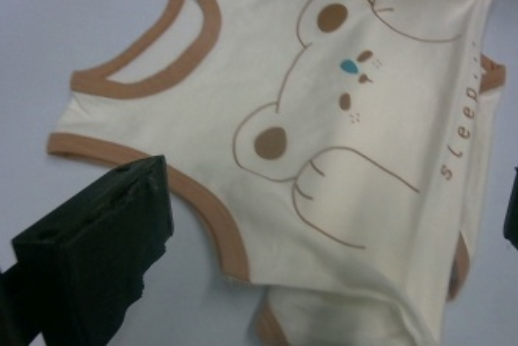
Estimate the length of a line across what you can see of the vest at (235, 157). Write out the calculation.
Actual size ≈ 25.3 cm
Endpoints: (68, 157), (487, 157)
Size in the image = 487 - 68 = 419 px
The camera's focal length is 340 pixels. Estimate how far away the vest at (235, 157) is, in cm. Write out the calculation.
Depth = focal length * actual size / size in the image = 340 * 25.3 / 419 = 20.5 cm
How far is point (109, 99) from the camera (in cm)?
21.8
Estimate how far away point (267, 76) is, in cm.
23.1
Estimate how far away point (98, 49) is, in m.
0.237
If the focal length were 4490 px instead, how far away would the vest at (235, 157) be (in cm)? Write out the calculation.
Depth = focal length * actual size / size in the image = 4490 * 25.3 / 419 = 271.1 cm
